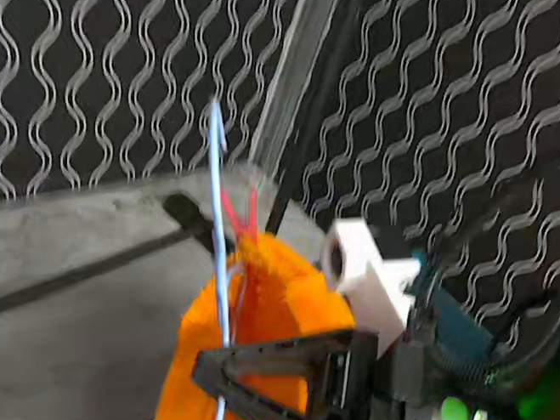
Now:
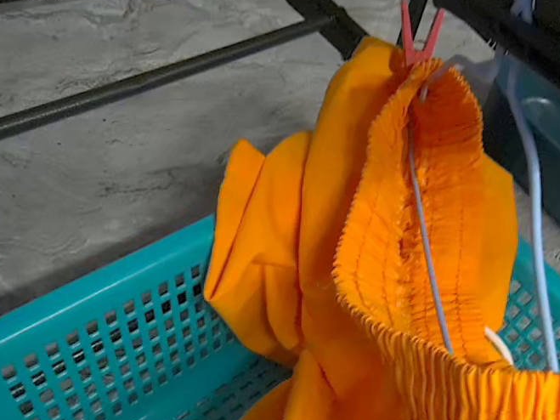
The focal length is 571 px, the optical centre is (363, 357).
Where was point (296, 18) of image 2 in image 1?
[173, 226]
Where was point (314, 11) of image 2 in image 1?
[189, 220]
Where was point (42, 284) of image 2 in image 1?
out of view
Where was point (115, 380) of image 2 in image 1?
out of view
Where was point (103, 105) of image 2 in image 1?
out of view
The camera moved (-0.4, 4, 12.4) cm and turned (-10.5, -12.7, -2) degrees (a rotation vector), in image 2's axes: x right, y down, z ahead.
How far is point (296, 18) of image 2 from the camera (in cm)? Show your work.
Match in image 1: (173, 226)
Lens distortion: small, but non-square pixels can throw off triangulation
Estimated depth ≈ 62.3 cm
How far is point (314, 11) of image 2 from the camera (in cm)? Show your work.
Match in image 1: (189, 220)
Lens distortion: small, but non-square pixels can throw off triangulation
Estimated depth ≈ 62.6 cm
